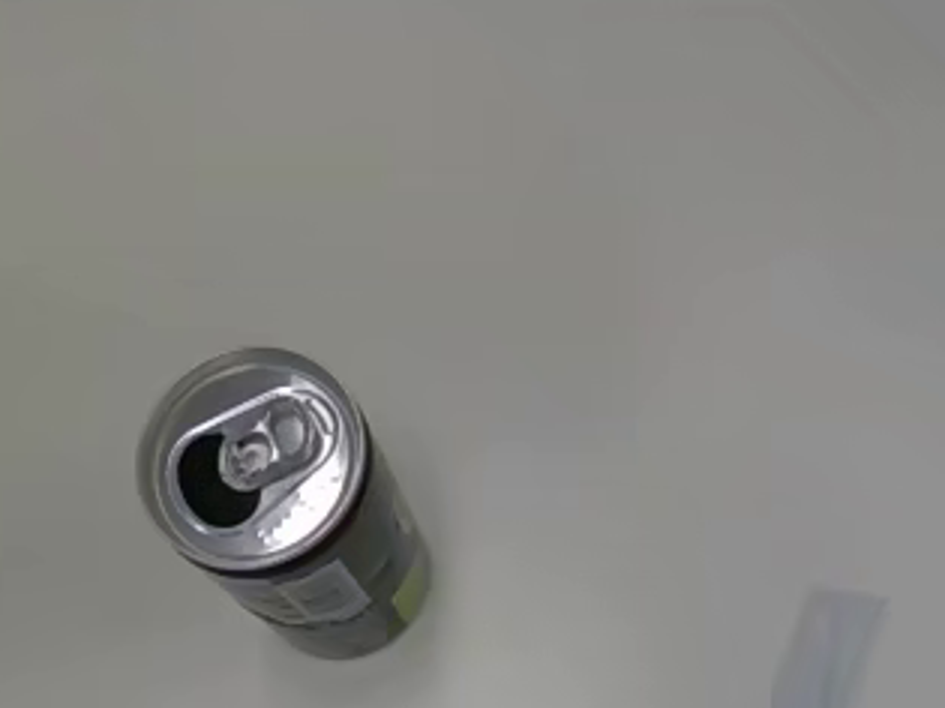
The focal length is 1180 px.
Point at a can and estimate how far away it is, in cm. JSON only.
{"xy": [277, 481], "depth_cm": 25.9}
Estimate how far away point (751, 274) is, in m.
0.359
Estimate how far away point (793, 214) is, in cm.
36.1
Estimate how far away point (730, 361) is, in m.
0.352
